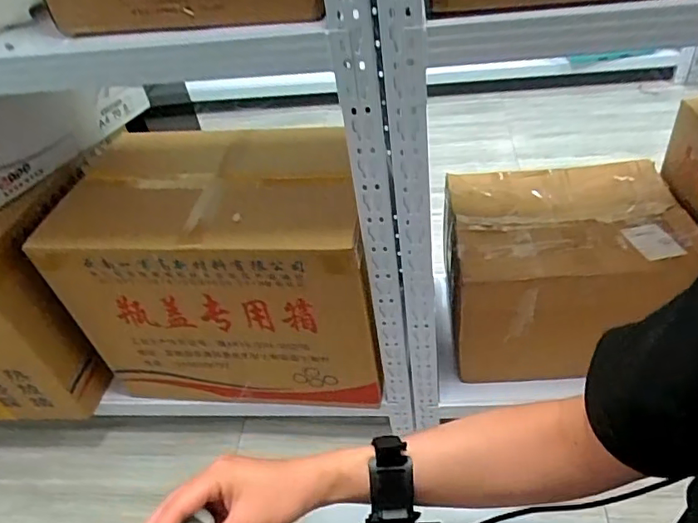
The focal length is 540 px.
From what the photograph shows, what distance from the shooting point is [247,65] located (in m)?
0.80

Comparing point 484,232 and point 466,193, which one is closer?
point 484,232

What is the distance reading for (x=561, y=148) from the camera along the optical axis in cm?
209.9

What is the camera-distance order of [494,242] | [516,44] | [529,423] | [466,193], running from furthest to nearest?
[466,193]
[494,242]
[516,44]
[529,423]

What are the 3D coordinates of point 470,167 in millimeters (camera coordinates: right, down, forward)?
(496, -383, 2159)

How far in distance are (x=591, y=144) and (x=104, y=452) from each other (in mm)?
1946

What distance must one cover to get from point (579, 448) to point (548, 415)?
0.04 meters

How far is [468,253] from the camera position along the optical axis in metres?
1.06

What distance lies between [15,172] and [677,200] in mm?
1362

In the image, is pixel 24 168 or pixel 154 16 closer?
pixel 154 16

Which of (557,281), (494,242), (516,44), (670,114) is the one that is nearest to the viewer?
(516,44)

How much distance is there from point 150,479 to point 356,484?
3.553 ft

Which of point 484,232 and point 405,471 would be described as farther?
point 484,232

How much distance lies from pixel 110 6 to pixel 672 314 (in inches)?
31.78

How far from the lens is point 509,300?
1.00 meters

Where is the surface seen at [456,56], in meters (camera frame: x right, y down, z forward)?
(0.129, -0.246, 0.635)

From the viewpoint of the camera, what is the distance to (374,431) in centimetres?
132.5

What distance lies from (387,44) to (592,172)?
70.5cm

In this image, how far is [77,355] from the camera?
1231 millimetres

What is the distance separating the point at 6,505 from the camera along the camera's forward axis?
134.2 cm

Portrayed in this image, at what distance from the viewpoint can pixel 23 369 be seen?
1229mm

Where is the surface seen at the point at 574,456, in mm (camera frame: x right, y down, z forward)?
(177, 153, 411)

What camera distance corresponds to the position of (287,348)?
43.54 inches
